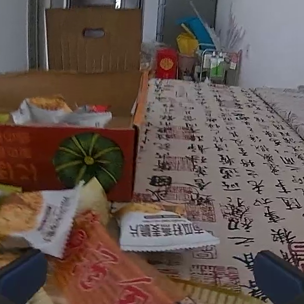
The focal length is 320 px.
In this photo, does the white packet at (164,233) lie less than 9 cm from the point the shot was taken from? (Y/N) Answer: N
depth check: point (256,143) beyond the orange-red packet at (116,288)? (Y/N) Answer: Y
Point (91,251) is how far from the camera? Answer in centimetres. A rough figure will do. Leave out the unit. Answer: 19
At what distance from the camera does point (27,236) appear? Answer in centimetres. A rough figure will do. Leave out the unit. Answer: 19
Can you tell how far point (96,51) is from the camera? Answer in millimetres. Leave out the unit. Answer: 1214
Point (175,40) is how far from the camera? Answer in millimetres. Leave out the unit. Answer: 2954
